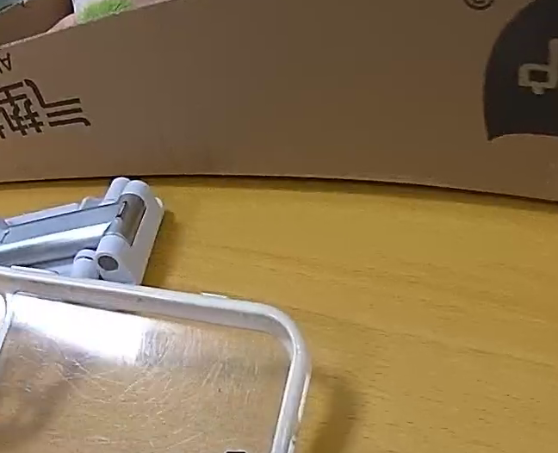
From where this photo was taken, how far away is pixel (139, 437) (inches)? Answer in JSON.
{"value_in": 5.6}
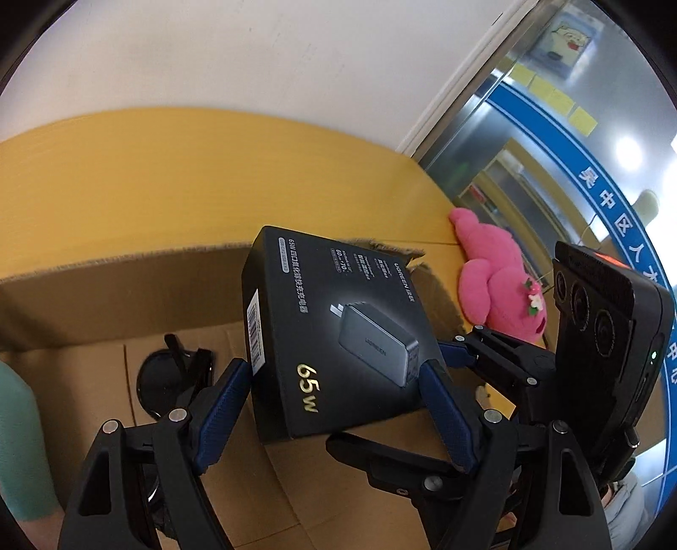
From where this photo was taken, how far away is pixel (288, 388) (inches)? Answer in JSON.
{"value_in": 3.4}
